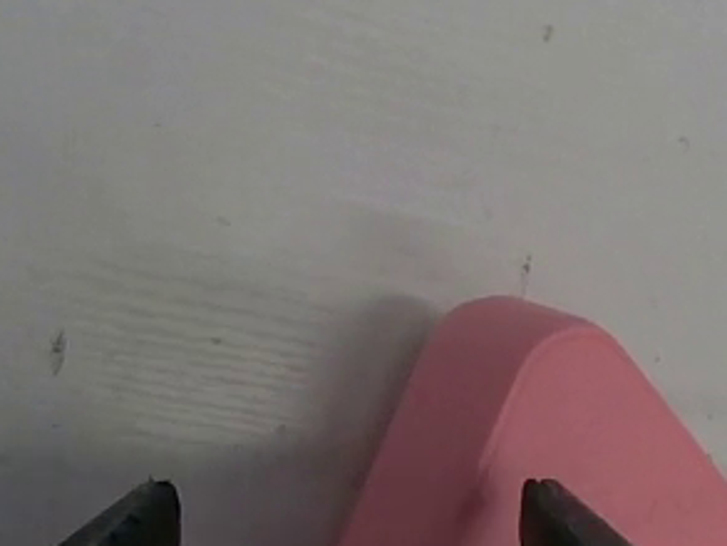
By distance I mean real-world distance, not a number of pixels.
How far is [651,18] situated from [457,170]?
0.220 feet

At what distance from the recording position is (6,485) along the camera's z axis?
170mm

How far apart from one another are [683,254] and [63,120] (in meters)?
0.144

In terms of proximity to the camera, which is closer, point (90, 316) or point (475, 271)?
point (90, 316)

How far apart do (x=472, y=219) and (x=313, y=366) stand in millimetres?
48

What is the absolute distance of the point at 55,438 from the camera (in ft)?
0.572

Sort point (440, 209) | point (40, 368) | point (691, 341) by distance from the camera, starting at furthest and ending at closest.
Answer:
point (691, 341)
point (440, 209)
point (40, 368)

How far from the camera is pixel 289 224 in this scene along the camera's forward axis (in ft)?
0.638

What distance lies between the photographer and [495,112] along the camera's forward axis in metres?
0.215

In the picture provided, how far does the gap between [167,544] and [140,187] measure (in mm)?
73

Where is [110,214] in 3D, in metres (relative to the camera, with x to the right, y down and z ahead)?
(-0.047, -0.011, 0.181)

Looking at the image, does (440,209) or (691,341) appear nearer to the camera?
(440,209)

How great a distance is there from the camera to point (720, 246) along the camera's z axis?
0.777 feet

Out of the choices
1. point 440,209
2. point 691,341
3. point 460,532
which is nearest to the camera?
point 460,532

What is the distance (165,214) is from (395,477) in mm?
66

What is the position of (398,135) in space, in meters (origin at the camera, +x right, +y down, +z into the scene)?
(0.007, -0.029, 0.205)

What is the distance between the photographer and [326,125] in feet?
0.653

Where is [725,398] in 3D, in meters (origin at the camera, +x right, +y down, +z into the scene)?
(0.090, 0.031, 0.234)

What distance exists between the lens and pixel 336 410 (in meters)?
0.195

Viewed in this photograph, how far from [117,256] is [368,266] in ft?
0.165

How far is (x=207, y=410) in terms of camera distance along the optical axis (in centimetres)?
18.5

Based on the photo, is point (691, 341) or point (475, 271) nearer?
point (475, 271)

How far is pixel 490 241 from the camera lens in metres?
0.212
